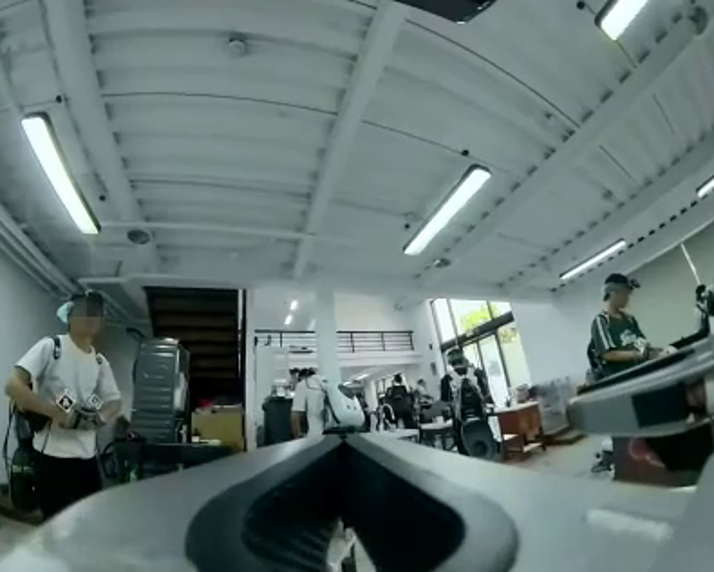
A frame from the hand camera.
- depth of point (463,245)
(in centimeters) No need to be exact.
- The depth is 314 cm.
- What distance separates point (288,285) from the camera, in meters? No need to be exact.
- 3.20 m from the camera.
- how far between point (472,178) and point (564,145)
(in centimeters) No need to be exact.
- That's roughly 102 cm.
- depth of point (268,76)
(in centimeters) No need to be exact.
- The camera is 134 cm from point (268,76).
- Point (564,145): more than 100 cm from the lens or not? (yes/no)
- Yes.
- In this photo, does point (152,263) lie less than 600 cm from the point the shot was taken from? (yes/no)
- Yes.
